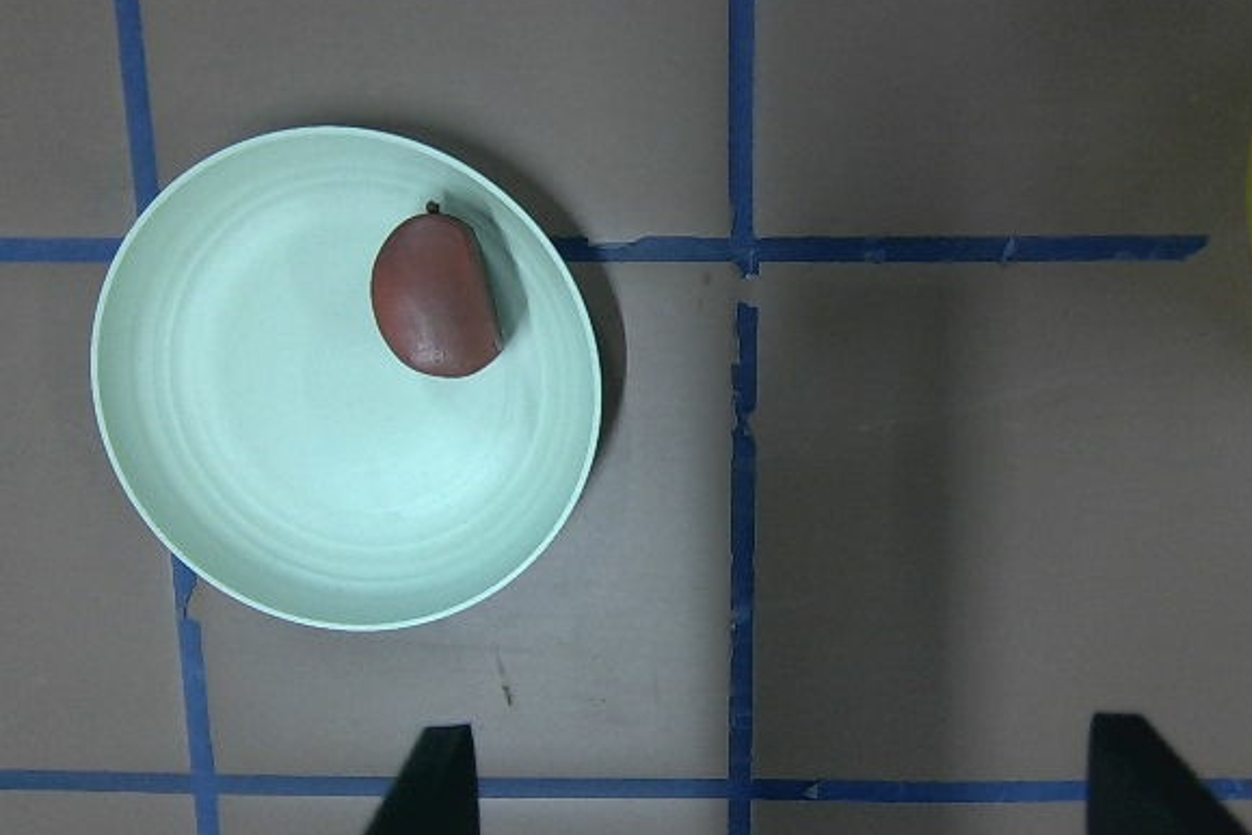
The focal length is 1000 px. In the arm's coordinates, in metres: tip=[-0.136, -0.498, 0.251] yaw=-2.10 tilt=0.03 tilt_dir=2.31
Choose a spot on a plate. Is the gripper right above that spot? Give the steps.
Plate: pixel (353, 492)
Where the gripper would land: (736, 440)
Offset right in the image ≈ -0.162 m
Offset up in the image ≈ -0.018 m
Image right, in the arm's axes = (cos(yaw), sin(yaw)) = (cos(-2.10), sin(-2.10)) = (-0.505, -0.863)
Image up, in the arm's axes = (-sin(yaw), cos(yaw)) = (0.863, -0.505)
Move = offset right · image right + offset up · image up = -0.162 · (-0.505, -0.863) + (-0.018) · (0.863, -0.505) = (0.066, 0.149) m
Goal = tip + move = (-0.136, -0.498) + (0.066, 0.149) = (-0.070, -0.349) m
Length of the move = √(0.066² + 0.149²) = 0.163 m
Lined up (within 0.02 m)? 0.163 ≥ 0.02, so no
